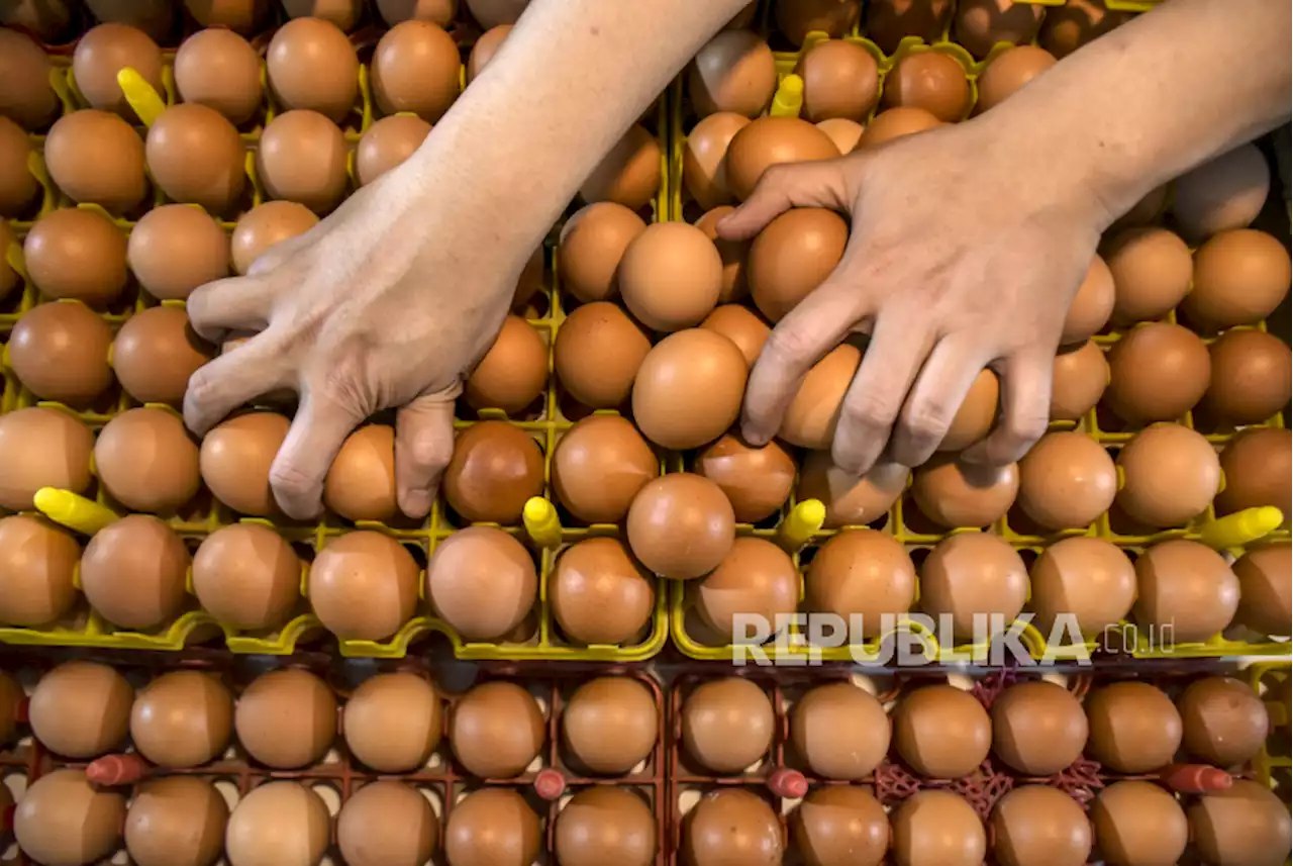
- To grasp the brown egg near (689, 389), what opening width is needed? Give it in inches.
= 1.8
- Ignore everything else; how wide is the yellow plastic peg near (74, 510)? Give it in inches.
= 0.5
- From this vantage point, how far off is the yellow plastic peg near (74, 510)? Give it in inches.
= 20.8
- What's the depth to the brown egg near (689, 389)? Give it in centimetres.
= 52.9
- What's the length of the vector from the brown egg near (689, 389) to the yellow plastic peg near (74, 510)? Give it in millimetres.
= 253
